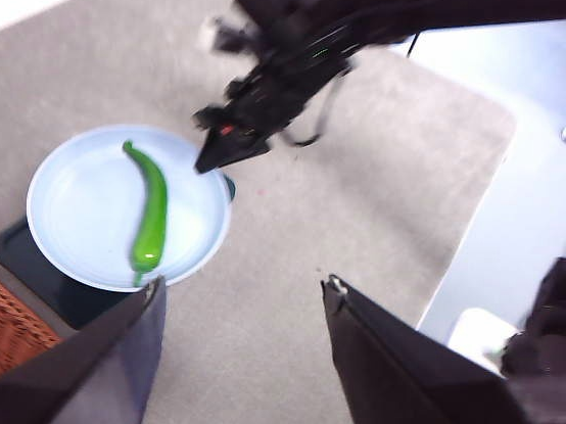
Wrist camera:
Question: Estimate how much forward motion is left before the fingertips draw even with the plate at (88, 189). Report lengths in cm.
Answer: 36.9 centimeters

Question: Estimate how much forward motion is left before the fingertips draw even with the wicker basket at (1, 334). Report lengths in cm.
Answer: 24.6 centimeters

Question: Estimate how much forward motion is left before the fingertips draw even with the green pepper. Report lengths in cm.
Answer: 31.6 centimeters

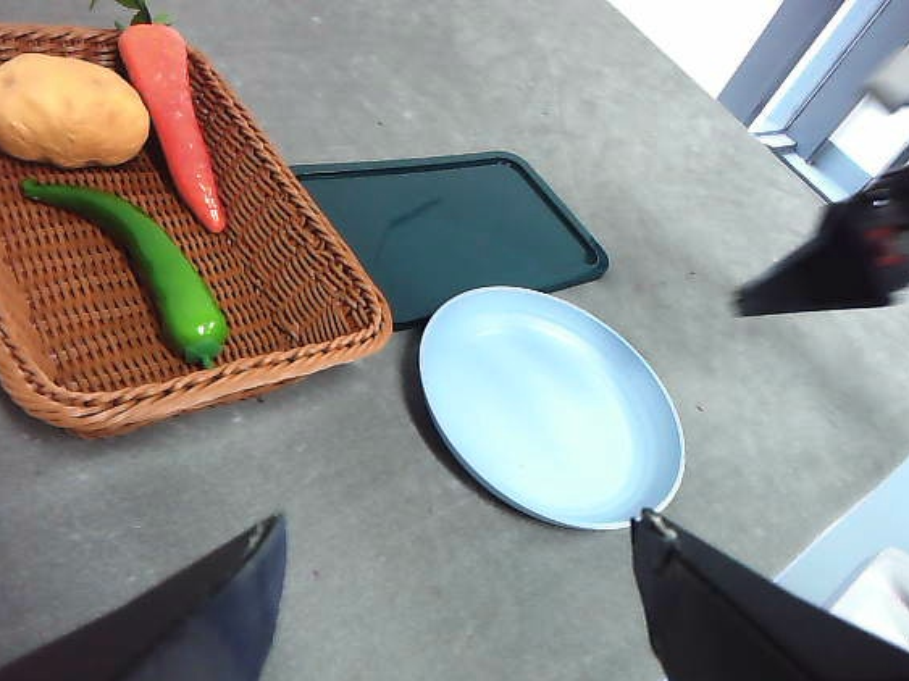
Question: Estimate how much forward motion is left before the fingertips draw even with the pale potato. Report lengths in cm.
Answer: 33.1 centimeters

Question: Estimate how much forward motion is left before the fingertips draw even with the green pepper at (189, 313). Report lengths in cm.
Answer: 26.3 centimeters

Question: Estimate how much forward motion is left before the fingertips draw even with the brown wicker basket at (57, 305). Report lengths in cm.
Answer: 26.9 centimeters

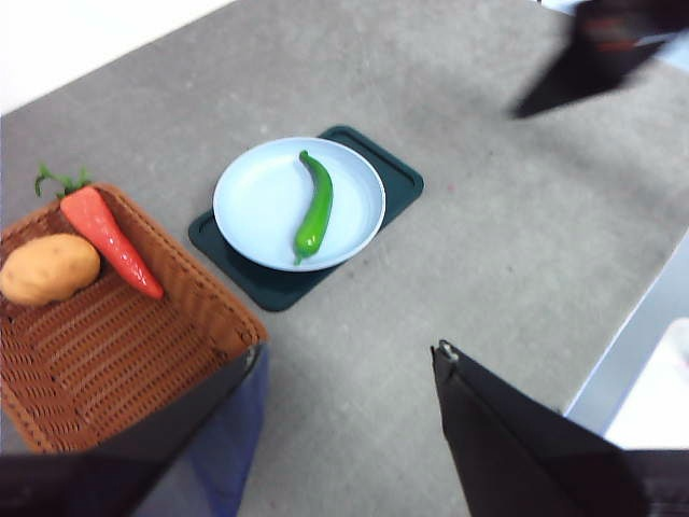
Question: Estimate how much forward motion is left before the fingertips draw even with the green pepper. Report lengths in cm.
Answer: 40.9 centimeters

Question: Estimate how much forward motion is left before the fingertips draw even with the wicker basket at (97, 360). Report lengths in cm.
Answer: 29.7 centimeters

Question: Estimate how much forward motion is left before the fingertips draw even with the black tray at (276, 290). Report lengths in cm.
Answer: 37.7 centimeters

